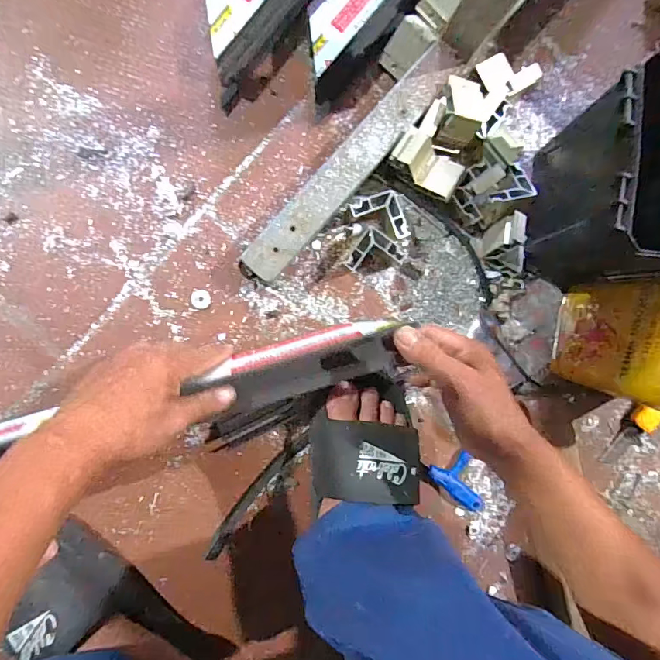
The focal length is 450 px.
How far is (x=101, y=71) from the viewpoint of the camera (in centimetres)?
45.7

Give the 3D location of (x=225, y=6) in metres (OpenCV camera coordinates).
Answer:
(-0.100, -0.308, 0.429)

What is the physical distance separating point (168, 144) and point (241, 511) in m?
0.393

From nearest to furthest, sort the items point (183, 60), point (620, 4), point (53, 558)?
point (53, 558)
point (183, 60)
point (620, 4)

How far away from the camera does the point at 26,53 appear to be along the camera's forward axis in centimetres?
44.8

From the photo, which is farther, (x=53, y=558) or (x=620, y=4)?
(x=620, y=4)

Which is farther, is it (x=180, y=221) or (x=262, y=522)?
(x=262, y=522)

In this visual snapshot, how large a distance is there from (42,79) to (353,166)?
1.062 ft

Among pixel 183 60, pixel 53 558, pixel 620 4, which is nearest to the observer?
pixel 53 558

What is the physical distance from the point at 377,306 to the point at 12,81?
0.430 meters

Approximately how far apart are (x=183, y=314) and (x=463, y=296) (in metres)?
0.304

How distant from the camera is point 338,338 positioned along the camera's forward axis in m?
0.411

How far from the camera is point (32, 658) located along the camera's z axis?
1.288 ft

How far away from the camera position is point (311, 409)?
0.483m

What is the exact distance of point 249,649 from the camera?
1.591 ft

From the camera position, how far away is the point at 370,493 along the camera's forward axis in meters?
0.420

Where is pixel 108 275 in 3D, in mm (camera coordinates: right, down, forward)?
(-227, -56, 461)

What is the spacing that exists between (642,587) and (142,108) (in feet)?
1.933

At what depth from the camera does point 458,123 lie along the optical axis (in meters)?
0.449

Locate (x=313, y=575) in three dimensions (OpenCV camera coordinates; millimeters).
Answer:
(-14, 204, 375)

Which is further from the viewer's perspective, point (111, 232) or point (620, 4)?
point (620, 4)

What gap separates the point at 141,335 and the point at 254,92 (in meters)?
0.281

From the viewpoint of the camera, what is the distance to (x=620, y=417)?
1.718 feet
